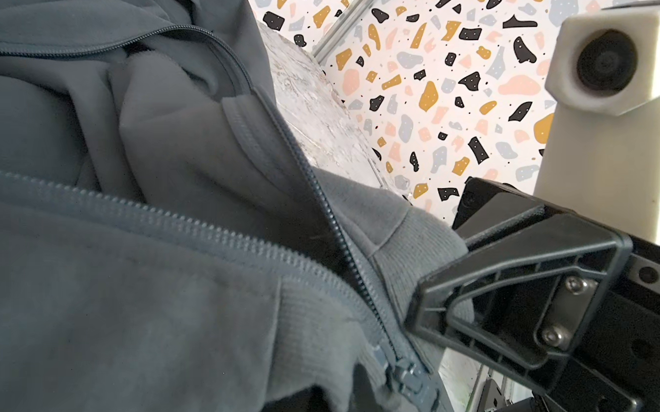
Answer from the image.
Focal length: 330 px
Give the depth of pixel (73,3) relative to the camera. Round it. 22 cm, roughly.
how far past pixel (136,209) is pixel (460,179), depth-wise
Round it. It's 66 cm farther away.
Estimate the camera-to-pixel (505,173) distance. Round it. The camera is 69 cm from pixel (505,173).
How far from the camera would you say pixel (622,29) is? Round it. Pixel (622,29) sits about 11 cm away.
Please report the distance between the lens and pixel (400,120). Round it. I'd say 79 cm.
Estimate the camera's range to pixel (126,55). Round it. Its depth is about 25 cm.
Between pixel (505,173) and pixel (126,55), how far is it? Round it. Somewhere around 68 cm.
